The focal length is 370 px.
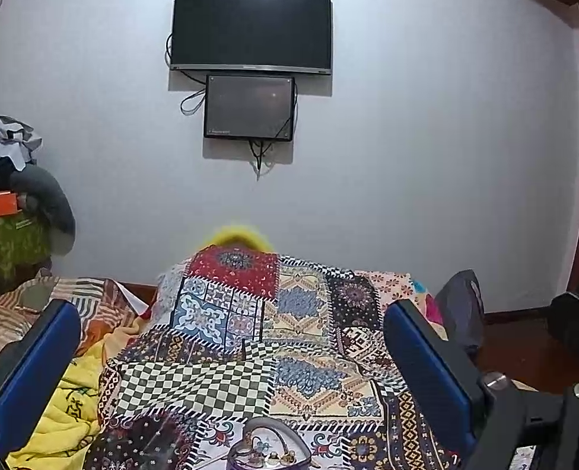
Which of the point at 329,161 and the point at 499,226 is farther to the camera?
the point at 499,226

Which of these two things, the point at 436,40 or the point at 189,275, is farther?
the point at 436,40

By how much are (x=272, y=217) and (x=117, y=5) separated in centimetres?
134.9

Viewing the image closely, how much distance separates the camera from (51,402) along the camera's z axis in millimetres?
472

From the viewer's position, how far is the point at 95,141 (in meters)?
1.579

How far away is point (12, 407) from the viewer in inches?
2.50

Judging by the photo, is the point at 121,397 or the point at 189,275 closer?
the point at 121,397

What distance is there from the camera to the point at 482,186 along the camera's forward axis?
175.3 centimetres

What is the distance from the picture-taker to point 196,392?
1.623ft

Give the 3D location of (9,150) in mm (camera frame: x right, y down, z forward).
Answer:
(-1261, -364, 1262)

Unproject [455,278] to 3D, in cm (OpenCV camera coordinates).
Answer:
(88.8, 24.6, 179.7)

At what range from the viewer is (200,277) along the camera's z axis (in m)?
0.912

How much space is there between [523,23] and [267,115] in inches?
65.23

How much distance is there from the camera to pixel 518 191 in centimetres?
177.1

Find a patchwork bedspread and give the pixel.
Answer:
(290, 345)

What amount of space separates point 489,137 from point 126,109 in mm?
1871

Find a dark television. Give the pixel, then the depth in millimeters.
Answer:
[252,26], 1432 millimeters

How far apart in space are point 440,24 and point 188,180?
1.521 meters

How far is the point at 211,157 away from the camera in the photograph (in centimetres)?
164.3
